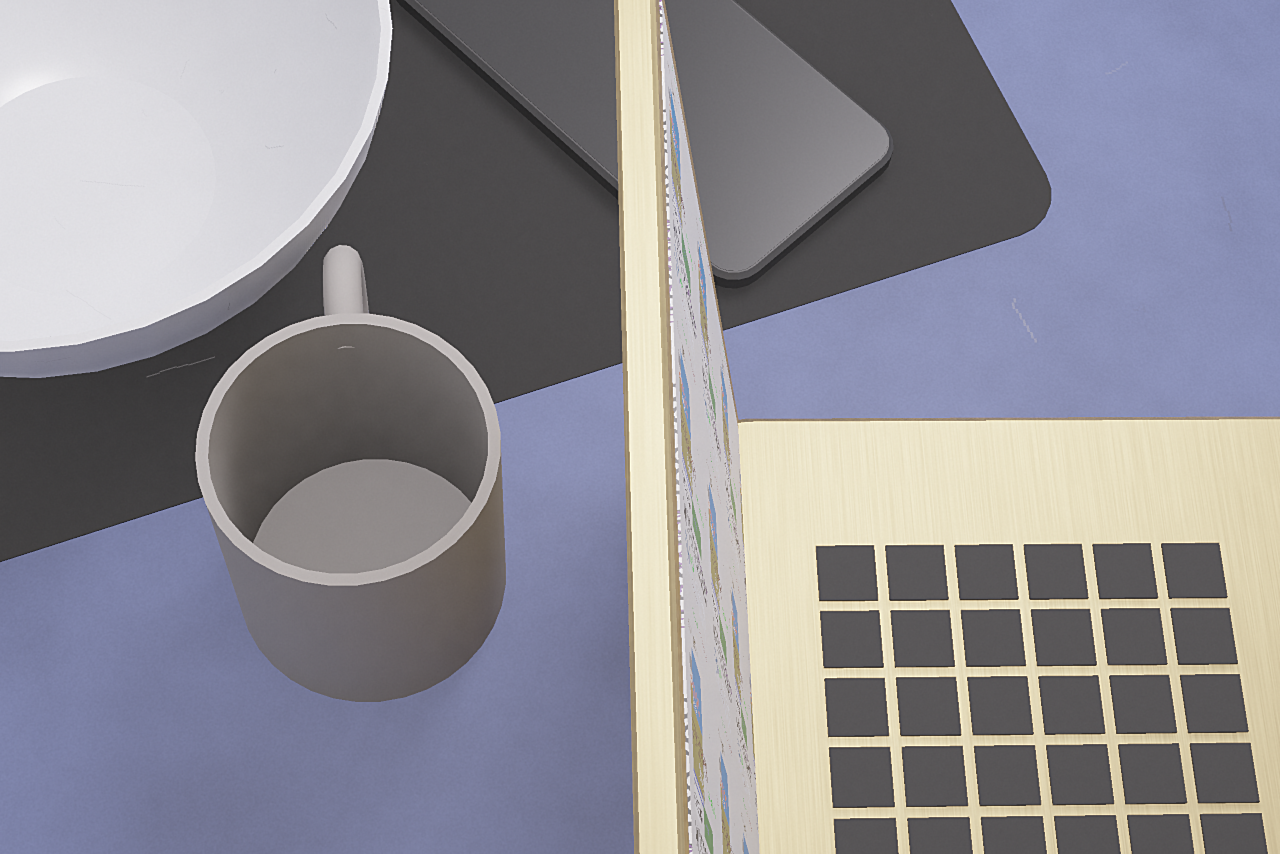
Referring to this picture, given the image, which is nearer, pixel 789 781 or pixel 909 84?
pixel 789 781

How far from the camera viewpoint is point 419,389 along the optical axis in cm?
56.0

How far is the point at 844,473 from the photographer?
600 millimetres

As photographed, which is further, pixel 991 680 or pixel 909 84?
pixel 909 84

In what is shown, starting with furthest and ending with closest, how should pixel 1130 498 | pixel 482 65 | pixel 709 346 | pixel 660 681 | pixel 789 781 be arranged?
1. pixel 482 65
2. pixel 1130 498
3. pixel 789 781
4. pixel 709 346
5. pixel 660 681

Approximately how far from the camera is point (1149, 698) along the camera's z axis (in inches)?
22.56

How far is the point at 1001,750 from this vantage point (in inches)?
22.24

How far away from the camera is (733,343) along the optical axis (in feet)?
2.07

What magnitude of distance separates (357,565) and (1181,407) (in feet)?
0.79

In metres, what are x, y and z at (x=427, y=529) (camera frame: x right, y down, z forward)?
(-0.058, 0.028, 0.596)

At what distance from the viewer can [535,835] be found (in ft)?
1.85

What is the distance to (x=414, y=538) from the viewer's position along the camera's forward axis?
0.59 m

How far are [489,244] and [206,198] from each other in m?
0.08

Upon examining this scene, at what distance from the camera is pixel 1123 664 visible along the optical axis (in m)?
0.58

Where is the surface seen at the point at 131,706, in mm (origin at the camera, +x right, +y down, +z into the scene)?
(-135, 74, 574)

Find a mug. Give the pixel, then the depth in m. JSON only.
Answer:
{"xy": [357, 492], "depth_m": 0.600}

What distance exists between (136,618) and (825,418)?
19.7 centimetres

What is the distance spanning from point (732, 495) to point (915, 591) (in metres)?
0.07
